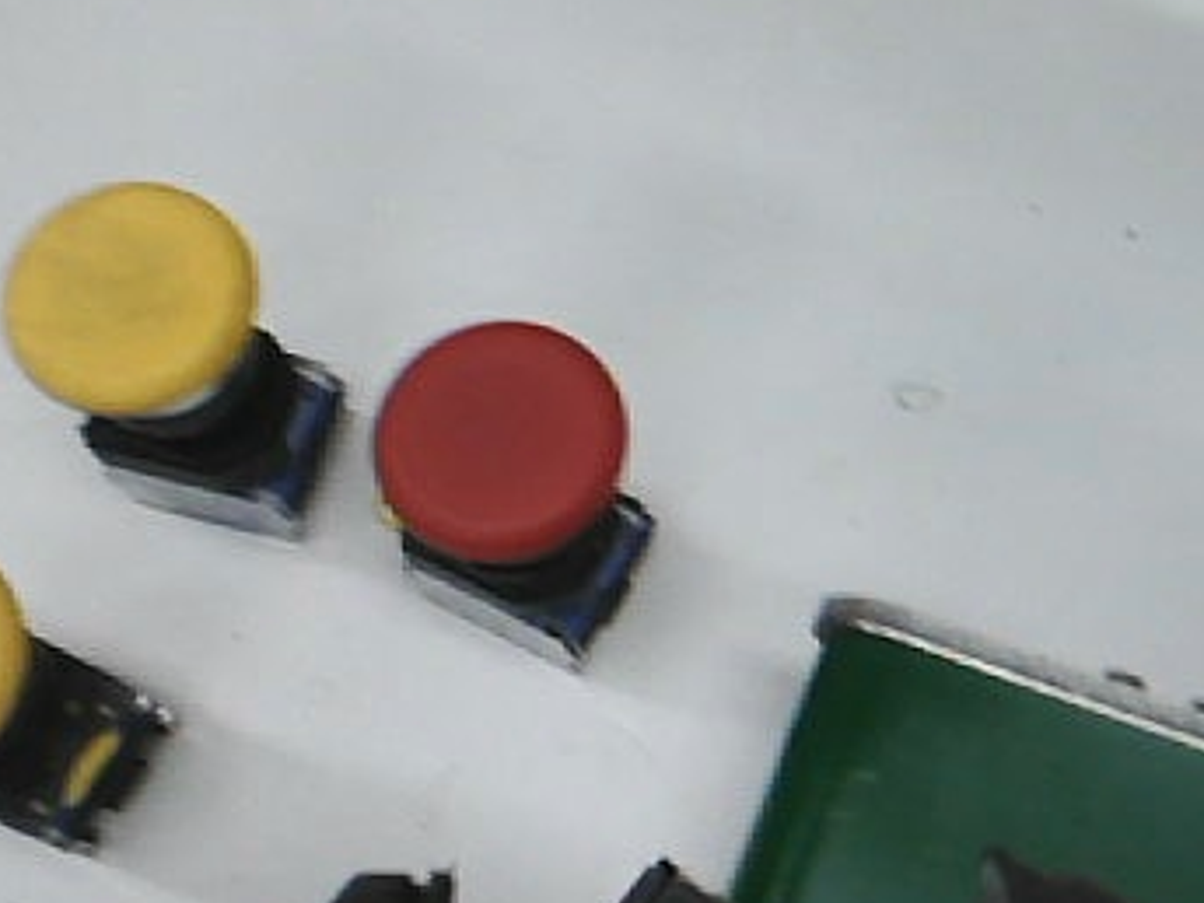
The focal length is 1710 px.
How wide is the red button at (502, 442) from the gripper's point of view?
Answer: About 37 mm across.
